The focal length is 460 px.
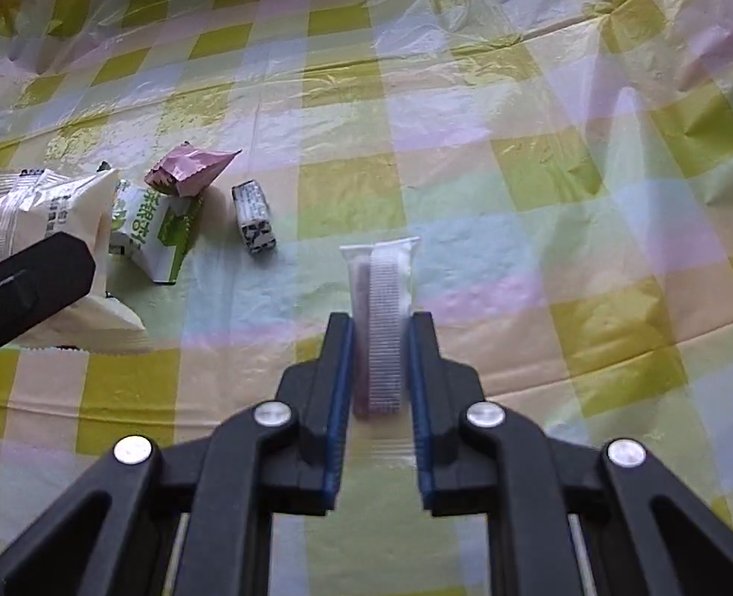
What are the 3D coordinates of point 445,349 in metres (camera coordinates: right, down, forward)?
(0.033, 0.022, 0.193)

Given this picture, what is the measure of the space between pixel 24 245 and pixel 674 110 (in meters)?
0.338

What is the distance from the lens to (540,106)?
25.8 cm

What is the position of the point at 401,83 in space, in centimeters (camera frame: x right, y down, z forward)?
(2.4, -14.6, 29.0)

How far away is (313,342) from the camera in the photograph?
0.201 metres

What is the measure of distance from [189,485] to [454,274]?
0.161 m

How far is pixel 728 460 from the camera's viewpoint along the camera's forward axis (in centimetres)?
14.4

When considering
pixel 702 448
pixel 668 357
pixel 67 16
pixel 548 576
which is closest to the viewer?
pixel 548 576

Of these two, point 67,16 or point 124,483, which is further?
point 67,16

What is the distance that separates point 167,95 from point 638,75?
359 millimetres

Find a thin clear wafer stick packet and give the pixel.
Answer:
(380, 313)

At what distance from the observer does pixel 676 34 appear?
22.3 centimetres

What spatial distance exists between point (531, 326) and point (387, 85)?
0.641 feet

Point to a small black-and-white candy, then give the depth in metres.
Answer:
(254,227), 0.215 metres

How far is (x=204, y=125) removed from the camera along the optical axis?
29.2 cm

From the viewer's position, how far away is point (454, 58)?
11.77 inches

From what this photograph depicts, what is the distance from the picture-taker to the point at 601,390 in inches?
6.76

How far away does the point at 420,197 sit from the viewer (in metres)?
0.236

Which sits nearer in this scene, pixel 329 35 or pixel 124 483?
pixel 124 483
